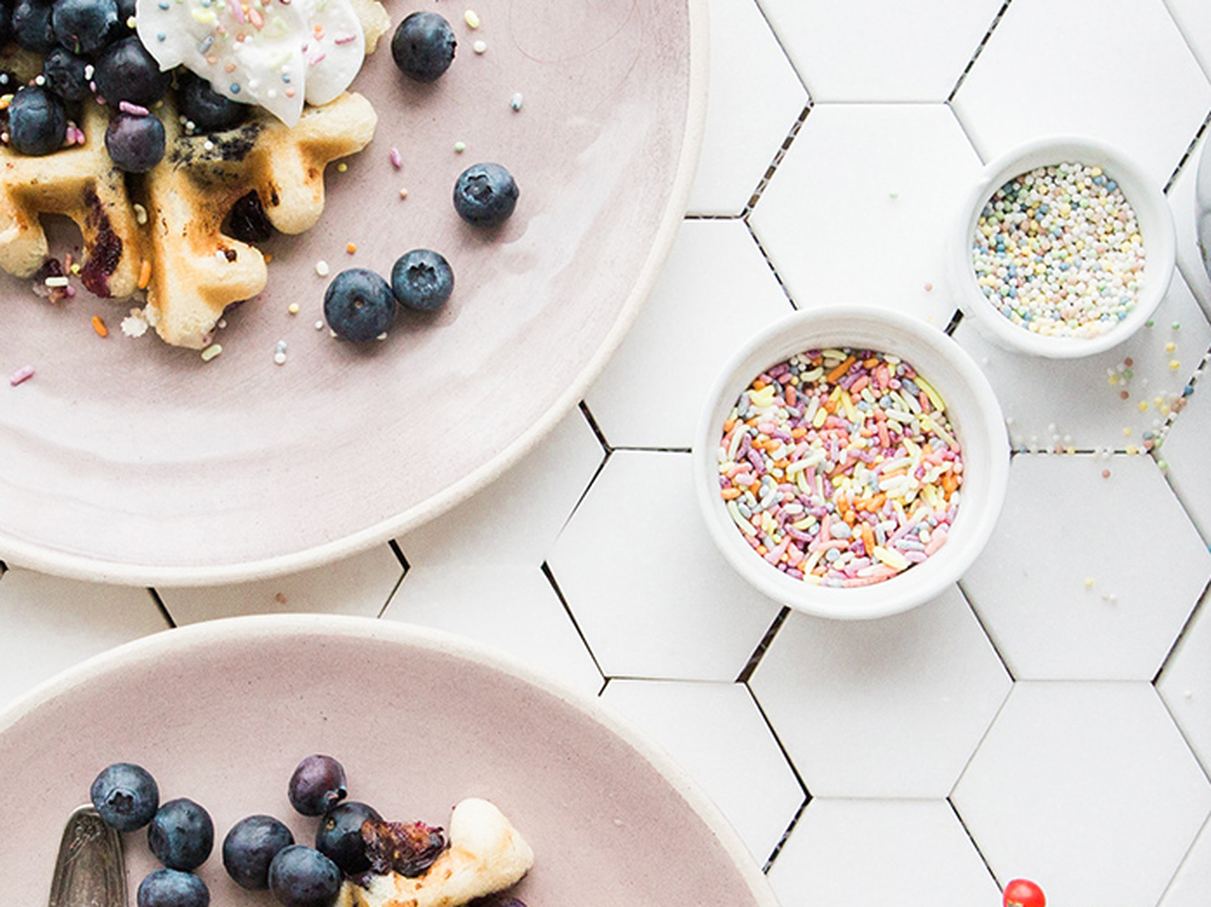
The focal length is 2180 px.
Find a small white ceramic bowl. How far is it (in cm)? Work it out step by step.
Position in the image: (968, 439)
Endpoints: (864, 307), (866, 614)
Size in pixels = sqrt((866 - 864)**2 + (614 - 307)**2) = 307 px
Actual size ~ 6.6 cm
Depth = focal length * actual size / size in pixels = 2180 * 6.6 / 307 = 46.9 cm
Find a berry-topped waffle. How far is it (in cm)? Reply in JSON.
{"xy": [113, 19], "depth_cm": 45.2}
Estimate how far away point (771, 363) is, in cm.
48.1
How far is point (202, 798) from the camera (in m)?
0.460
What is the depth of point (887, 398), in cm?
48.0
